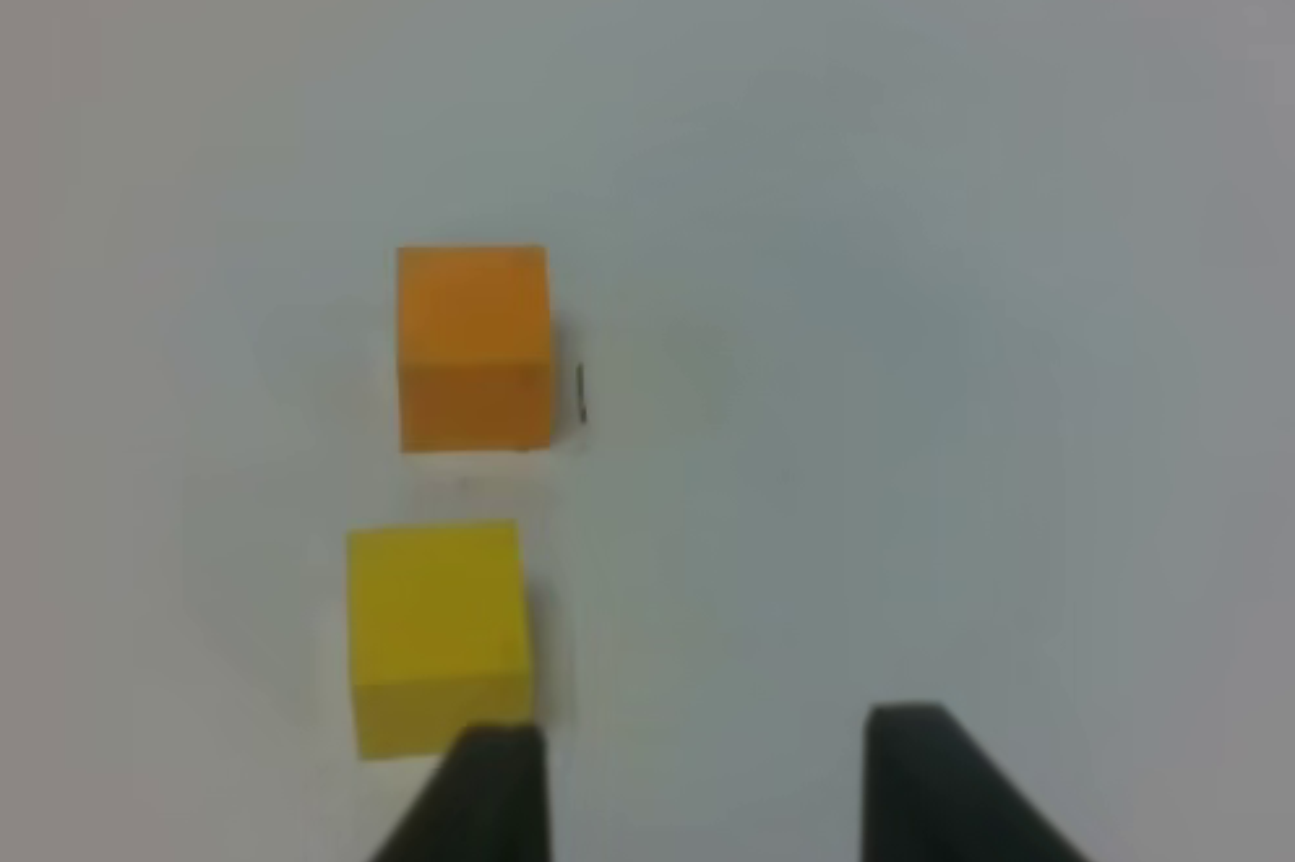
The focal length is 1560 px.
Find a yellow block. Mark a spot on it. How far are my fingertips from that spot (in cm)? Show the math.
Where the fingertips would meet: at (688, 806), depth ~ 12.0 cm
Yellow block: at (436, 636), depth ~ 34.7 cm
Forward = object depth - fingertip depth = 34.7 - 12.0 = 22.7 cm
Right of the fingertips ~ -4.7 cm
Down from the fingertips ~ 2.1 cm
Distance = sqrt(forward**2 + right**2 + down**2) = sqrt(22.7**2 + (-4.7)**2 + 2.1**2) = 23.3 cm
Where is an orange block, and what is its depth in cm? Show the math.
Position in the image: (472, 342)
Edge pixels: (476, 246), (476, 449)
Size in the image = 449 - 246 = 203 px
Physical size ~ 5.4 cm
Distance = focal length * physical size / size in the image = 1560 * 5.4 / 203 = 41.5 cm
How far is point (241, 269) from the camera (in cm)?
45.3
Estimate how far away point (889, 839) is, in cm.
10.5
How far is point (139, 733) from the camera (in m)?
0.364
